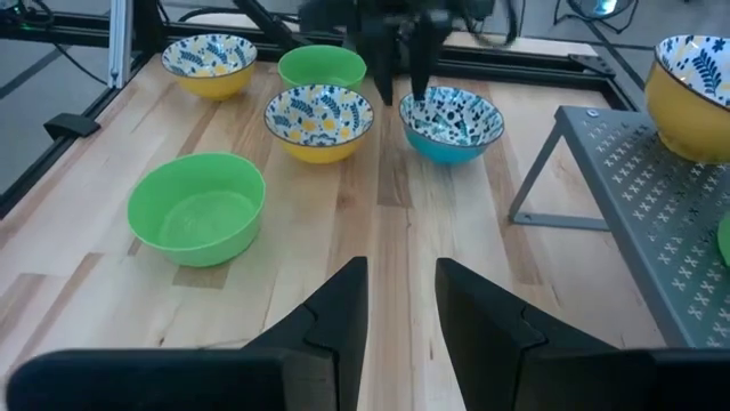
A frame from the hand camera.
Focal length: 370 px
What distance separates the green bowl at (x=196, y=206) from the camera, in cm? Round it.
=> About 38 cm.
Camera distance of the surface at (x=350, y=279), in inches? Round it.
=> It's roughly 4 in from the lens.
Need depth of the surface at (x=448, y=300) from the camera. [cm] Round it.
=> Depth: 9 cm.
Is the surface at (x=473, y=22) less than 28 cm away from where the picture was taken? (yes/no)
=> no
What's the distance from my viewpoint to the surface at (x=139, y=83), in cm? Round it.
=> About 53 cm from the camera.
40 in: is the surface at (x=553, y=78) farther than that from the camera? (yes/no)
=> no
